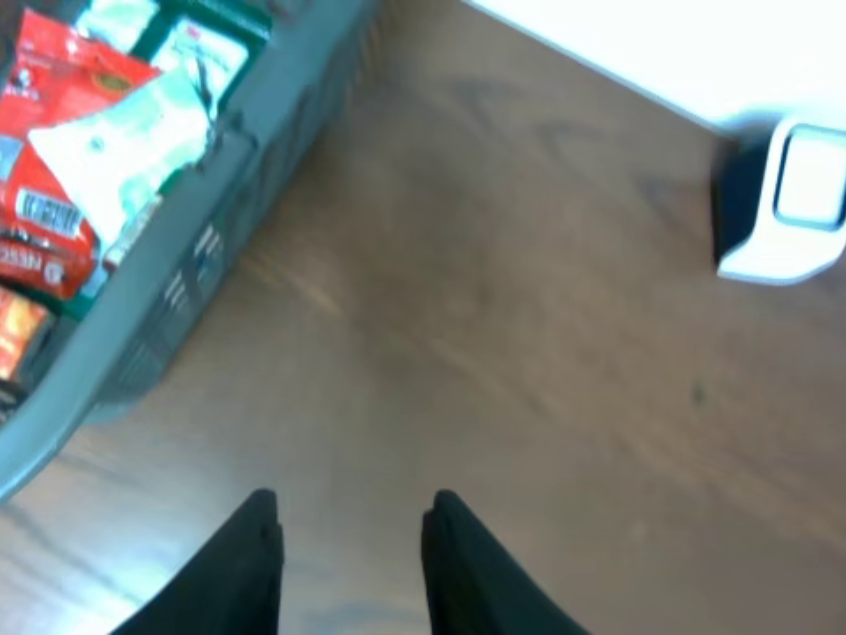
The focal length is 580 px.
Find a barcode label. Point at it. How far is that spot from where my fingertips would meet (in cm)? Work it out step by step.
Where the fingertips would meet: pixel (342, 521), depth: about 9.5 cm
Barcode label: pixel (39, 209), depth: about 38.8 cm
Forward = object depth - fingertip depth = 38.8 - 9.5 = 29.3 cm
Right of the fingertips: about -20.9 cm
Down from the fingertips: about -10.8 cm
Distance = sqrt(forward^2 + right^2 + down^2) = sqrt(29.3^2 + (-20.9)^2 + (-10.8)^2) = 37.6 cm
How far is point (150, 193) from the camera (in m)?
0.403
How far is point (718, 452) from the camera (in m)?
0.488
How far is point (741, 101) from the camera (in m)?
0.531
